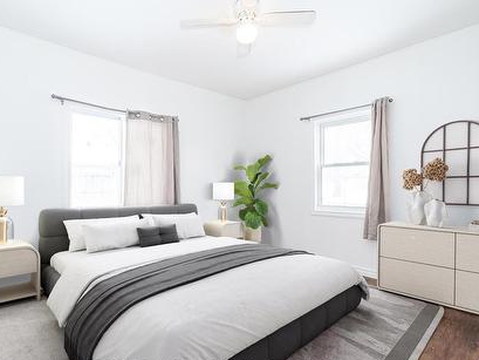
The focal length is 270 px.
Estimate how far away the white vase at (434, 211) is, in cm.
276.4
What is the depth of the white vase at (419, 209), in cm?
293.2
